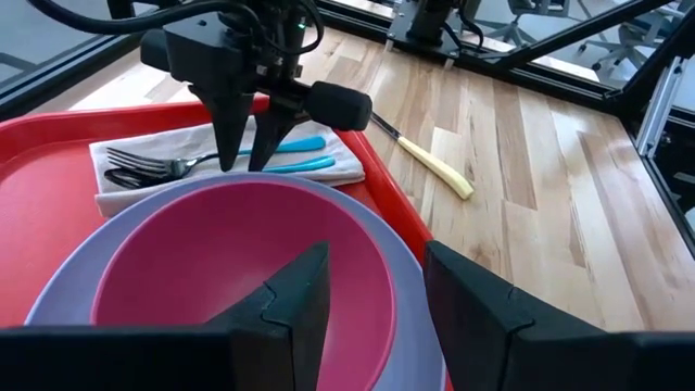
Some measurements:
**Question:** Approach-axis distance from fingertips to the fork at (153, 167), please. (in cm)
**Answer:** 21.4

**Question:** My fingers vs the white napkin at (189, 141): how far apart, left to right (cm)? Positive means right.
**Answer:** -17.4

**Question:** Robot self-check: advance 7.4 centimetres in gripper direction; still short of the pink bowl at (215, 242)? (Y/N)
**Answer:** Y.

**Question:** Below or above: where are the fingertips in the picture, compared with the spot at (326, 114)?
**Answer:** Below.

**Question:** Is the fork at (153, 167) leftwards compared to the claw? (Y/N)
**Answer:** Y.

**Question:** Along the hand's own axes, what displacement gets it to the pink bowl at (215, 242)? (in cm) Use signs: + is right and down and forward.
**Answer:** -10.2, 5.5, 12.0

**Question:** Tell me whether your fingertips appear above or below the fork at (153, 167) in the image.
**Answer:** Below.

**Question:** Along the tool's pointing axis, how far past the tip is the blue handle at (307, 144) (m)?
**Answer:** 0.286

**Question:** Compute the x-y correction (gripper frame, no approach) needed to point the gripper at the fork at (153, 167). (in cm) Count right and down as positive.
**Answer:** -19.0, 2.7

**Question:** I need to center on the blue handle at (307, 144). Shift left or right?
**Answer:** left

